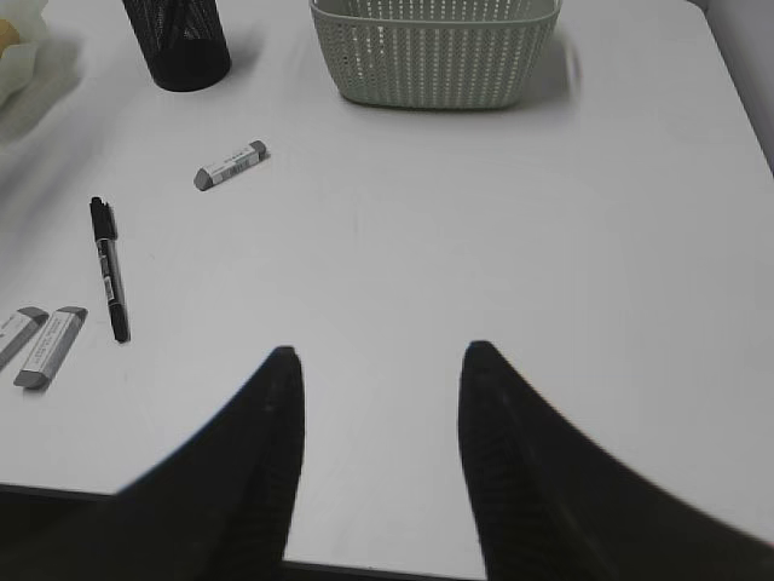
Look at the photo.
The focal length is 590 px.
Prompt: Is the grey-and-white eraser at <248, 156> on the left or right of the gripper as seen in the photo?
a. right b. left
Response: b

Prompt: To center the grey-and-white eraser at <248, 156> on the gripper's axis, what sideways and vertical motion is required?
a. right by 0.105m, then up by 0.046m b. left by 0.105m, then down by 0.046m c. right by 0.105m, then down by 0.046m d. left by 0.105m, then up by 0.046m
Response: b

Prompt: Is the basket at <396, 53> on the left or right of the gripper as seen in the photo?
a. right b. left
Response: a

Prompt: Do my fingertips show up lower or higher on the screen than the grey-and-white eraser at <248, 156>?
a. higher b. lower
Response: b

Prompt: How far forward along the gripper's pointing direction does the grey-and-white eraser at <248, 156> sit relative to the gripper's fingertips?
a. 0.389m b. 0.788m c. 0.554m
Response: a

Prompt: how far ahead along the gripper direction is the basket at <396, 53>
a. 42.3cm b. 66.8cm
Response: a

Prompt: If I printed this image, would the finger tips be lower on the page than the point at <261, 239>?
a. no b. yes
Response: b

